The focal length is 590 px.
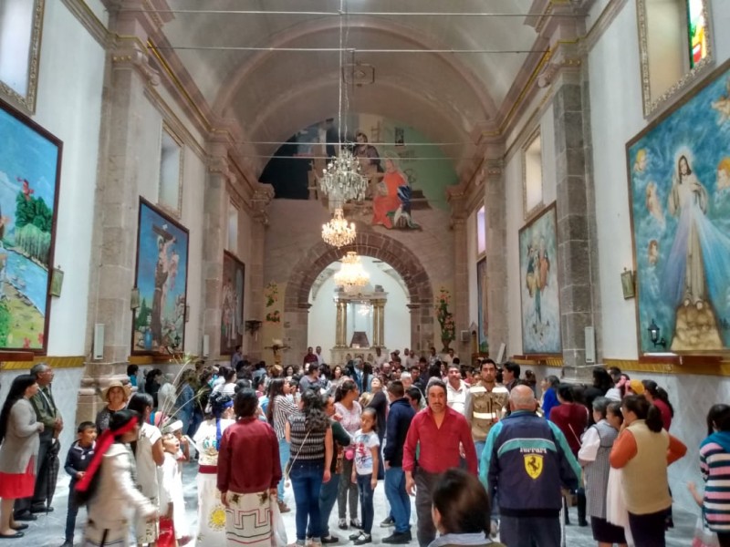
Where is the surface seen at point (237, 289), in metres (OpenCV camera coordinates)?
(-3.75, 0.47, 17.38)

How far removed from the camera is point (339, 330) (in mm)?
28875

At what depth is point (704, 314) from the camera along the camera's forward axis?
5871 millimetres

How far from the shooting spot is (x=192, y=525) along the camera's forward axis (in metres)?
6.00

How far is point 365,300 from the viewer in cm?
2934

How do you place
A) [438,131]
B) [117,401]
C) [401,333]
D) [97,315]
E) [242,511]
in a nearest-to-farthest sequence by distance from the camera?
1. [242,511]
2. [117,401]
3. [97,315]
4. [438,131]
5. [401,333]

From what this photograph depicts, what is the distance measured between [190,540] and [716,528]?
4.31m

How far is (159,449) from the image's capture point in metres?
4.30

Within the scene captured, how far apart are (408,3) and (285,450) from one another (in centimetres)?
1155

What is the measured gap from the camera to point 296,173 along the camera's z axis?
21.2 meters

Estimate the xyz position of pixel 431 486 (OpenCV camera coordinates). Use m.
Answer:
(0.52, 1.67, 4.62)

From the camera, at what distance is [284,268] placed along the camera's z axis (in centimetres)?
2088

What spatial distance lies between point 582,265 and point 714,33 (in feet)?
12.9

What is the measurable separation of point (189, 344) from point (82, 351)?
14.9 feet

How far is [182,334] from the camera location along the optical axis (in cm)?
1235

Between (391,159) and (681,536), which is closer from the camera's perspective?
(681,536)

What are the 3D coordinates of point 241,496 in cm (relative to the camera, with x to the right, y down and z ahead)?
(-92, 166, 439)

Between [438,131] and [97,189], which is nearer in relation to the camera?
[97,189]

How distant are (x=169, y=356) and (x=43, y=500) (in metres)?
5.09

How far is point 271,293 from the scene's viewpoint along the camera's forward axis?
68.0 ft

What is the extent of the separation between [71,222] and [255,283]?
1197cm

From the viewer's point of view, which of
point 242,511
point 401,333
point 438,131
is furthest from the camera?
point 401,333

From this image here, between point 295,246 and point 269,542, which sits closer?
point 269,542
